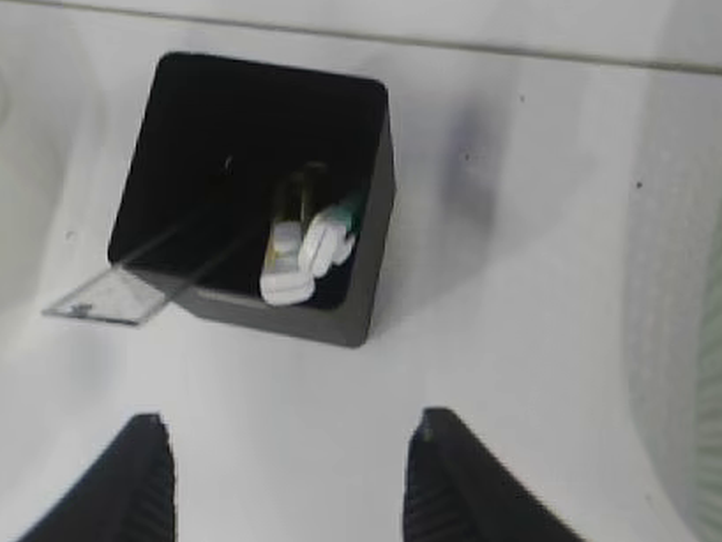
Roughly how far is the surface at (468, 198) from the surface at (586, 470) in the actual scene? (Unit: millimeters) ~113 mm
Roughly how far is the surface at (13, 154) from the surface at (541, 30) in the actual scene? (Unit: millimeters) ~237 mm
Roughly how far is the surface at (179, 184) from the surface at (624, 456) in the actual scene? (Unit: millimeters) ~190 mm
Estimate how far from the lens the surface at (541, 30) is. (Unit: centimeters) ~37.1 cm
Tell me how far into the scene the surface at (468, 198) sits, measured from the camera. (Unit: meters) ~0.357 m
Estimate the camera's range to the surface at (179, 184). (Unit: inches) ~11.5 in
